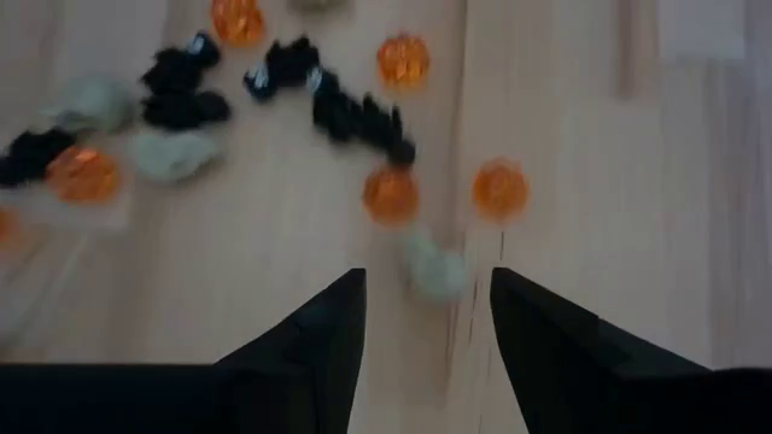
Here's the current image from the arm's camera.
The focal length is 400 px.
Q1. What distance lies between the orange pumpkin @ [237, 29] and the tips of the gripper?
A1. 14.1 centimetres

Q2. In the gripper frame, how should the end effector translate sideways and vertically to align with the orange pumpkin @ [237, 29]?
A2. 7.6 centimetres left; 7.3 centimetres up

